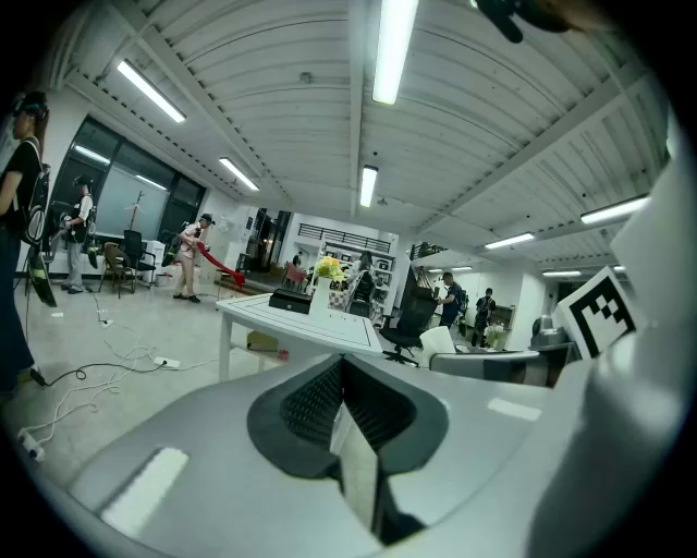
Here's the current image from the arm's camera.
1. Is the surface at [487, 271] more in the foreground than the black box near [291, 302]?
nope
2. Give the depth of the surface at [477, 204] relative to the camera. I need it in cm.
Close to 241.5 centimetres.
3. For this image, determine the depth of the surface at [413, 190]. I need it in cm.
Approximately 273.9 centimetres.
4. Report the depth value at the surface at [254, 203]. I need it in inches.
Looks like 176.5 inches.
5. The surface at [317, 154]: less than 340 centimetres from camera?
yep
